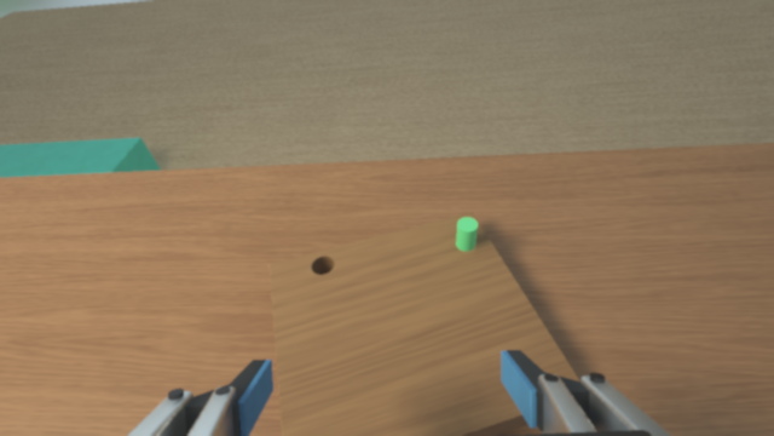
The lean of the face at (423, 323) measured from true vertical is 90 degrees.
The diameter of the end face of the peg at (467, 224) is 1.5 cm.
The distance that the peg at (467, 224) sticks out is 2.2 cm.
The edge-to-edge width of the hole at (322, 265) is 1.8 cm.
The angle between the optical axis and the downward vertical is 45 degrees.
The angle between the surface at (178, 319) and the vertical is 90 degrees.
